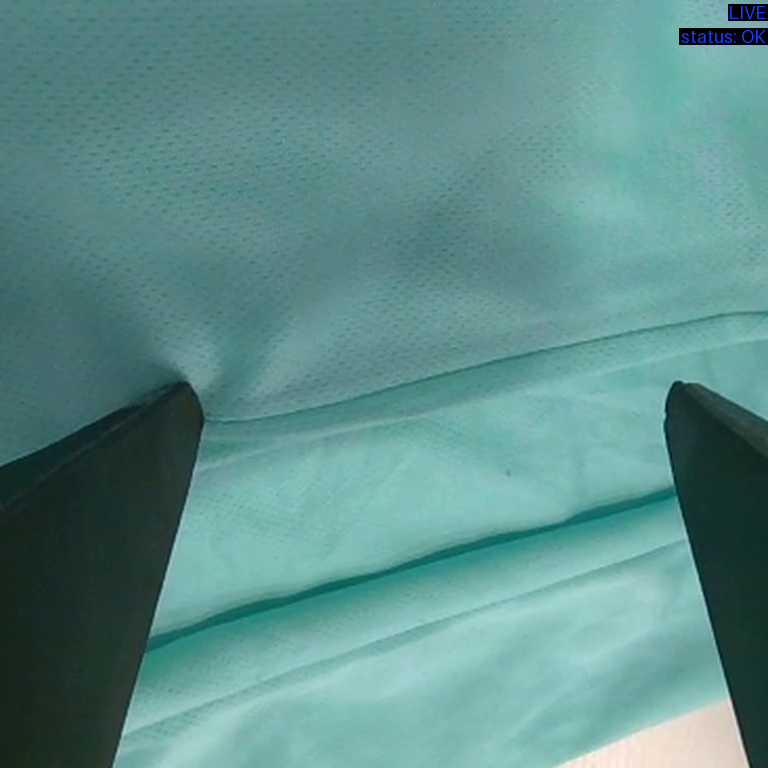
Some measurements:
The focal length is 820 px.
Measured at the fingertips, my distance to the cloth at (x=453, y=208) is 1.4 in.
